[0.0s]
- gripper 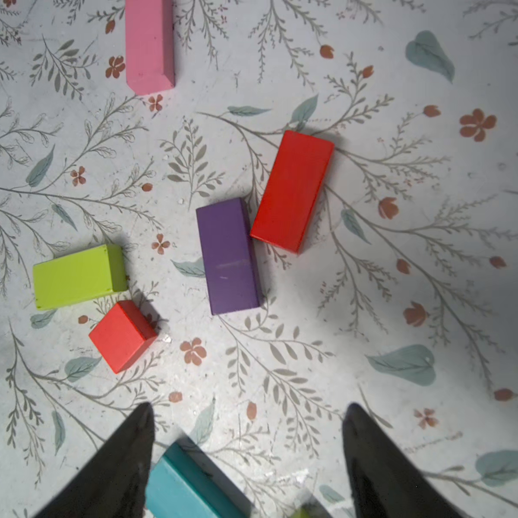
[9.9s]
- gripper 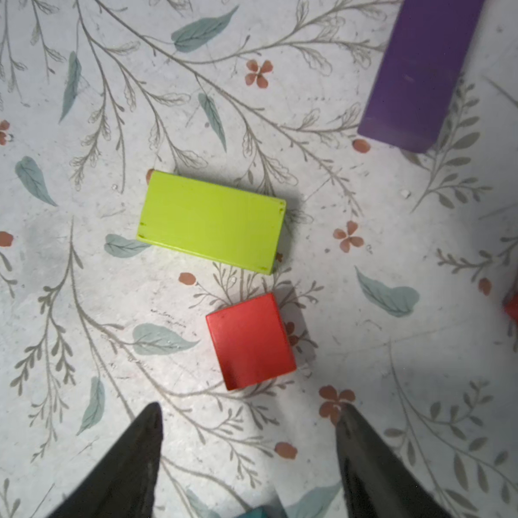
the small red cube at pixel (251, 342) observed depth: 116 mm
